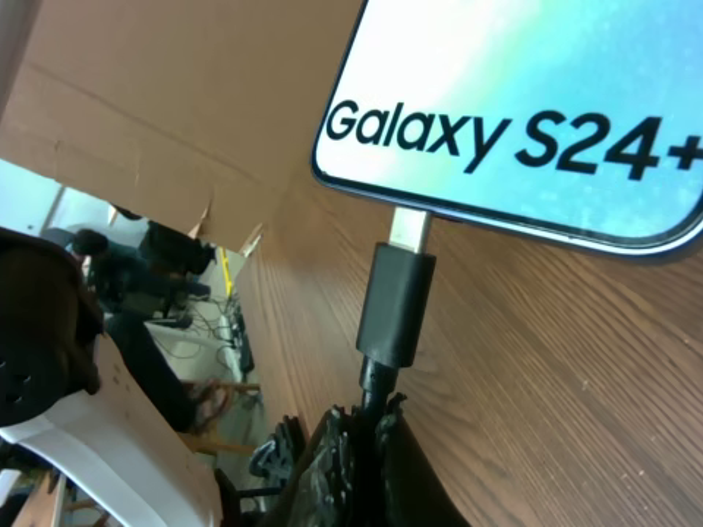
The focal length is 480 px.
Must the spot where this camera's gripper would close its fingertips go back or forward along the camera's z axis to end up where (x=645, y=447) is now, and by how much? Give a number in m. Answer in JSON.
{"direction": "forward", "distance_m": 0.194}

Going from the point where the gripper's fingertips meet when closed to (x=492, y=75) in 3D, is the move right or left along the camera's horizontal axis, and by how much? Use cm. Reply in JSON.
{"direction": "right", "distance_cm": 1.8}

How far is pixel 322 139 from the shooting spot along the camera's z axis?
0.098 meters

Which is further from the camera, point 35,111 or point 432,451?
point 35,111

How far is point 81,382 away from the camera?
0.860 ft

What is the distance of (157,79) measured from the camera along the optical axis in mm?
719

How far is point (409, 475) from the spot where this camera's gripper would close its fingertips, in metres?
0.030

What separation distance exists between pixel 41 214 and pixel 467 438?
395.0cm

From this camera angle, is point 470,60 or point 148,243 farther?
point 148,243

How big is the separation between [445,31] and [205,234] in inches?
33.24

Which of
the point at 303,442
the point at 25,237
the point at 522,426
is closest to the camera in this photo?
the point at 25,237

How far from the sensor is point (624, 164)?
5.9 cm

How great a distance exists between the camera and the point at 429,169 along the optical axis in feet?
0.257

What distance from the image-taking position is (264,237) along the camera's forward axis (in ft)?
2.926

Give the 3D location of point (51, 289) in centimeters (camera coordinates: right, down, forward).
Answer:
(-15.8, 1.4, 25.9)

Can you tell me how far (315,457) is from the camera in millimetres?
73

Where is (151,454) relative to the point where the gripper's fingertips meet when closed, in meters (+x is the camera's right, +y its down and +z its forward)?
(-0.136, 0.092, 0.224)

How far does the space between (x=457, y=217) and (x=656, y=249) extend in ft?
0.093

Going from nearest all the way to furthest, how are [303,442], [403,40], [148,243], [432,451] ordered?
[403,40]
[432,451]
[303,442]
[148,243]

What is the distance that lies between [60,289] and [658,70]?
28.7cm

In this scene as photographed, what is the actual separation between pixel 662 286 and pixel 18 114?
2.618ft

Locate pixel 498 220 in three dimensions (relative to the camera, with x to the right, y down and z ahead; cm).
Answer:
(2.2, -0.6, 6.9)

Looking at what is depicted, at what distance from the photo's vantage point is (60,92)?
26.91 inches

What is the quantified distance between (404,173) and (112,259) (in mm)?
3734

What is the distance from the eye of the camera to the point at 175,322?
3558 mm

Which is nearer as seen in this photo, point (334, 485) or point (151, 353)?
point (334, 485)

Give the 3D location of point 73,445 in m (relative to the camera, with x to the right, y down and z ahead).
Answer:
(-0.162, 0.107, 0.285)
